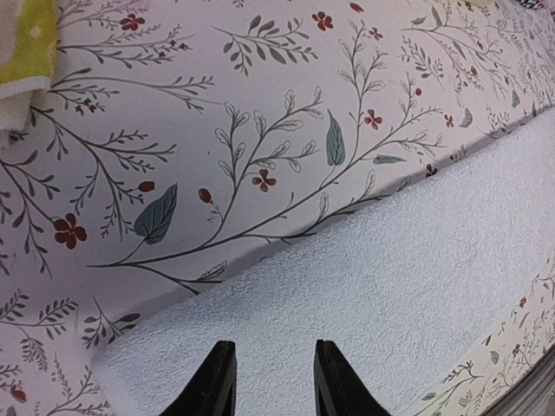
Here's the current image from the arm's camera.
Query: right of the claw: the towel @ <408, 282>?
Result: Yes
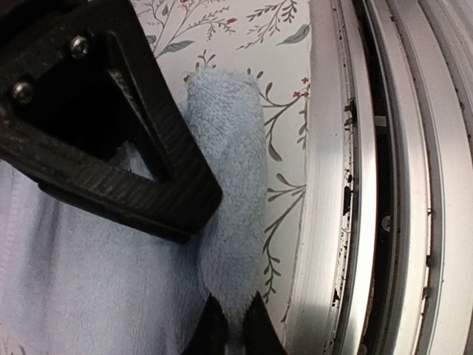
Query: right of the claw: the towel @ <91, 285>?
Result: No
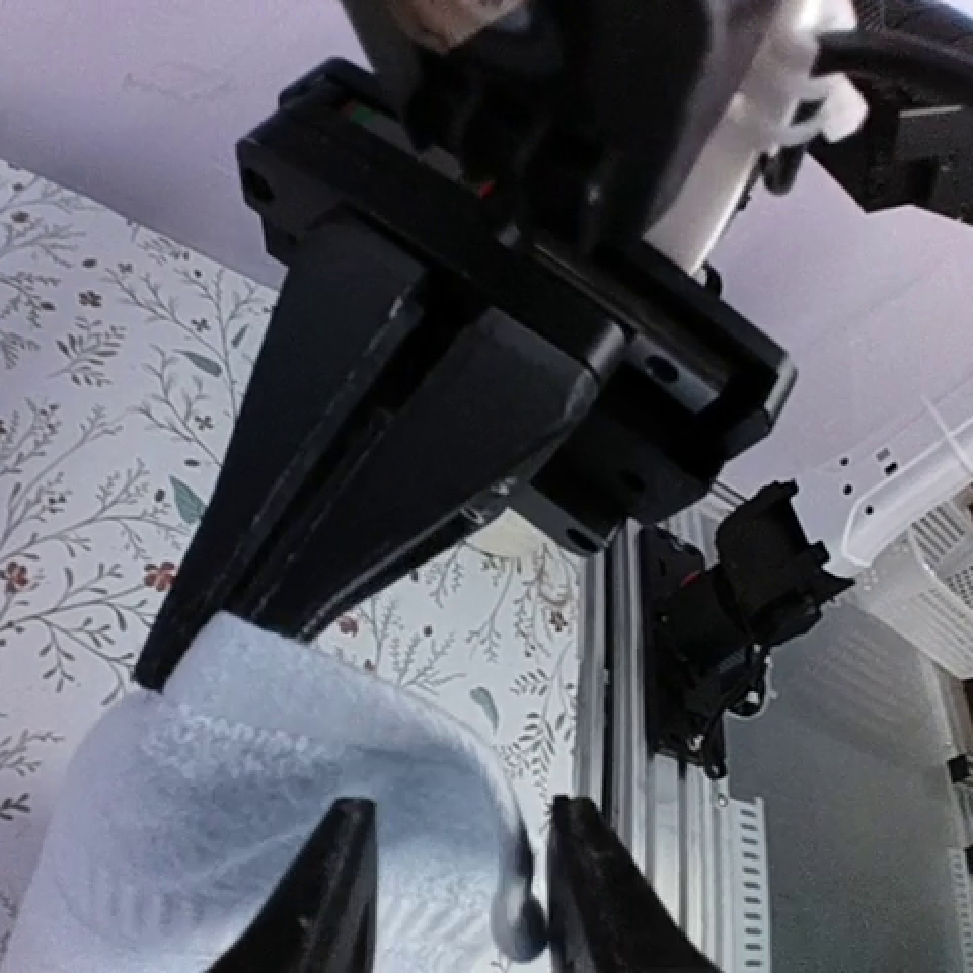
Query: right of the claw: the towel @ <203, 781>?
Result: No
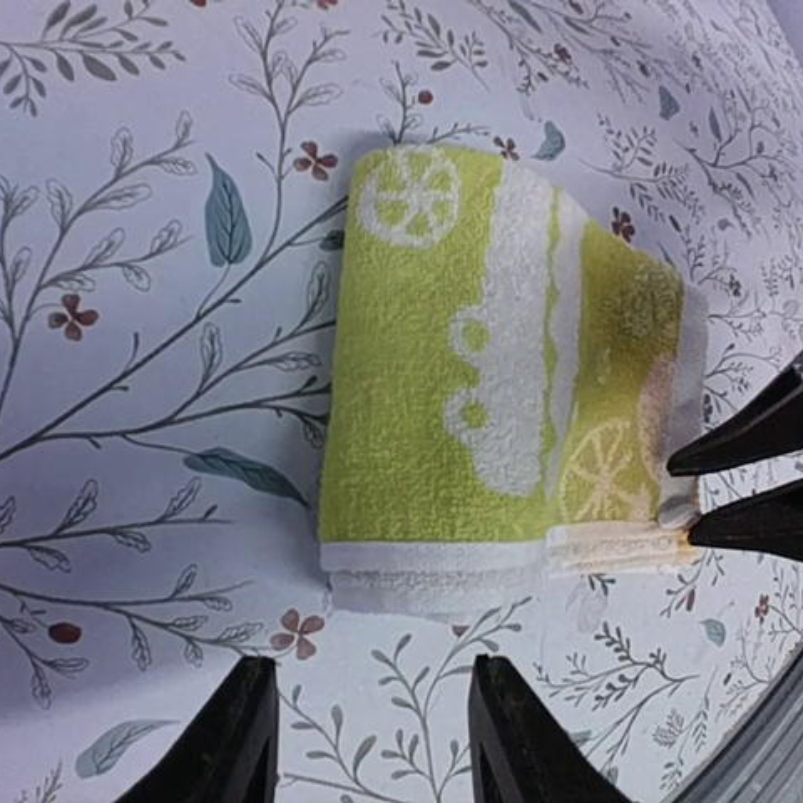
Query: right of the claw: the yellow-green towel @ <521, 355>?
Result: Yes
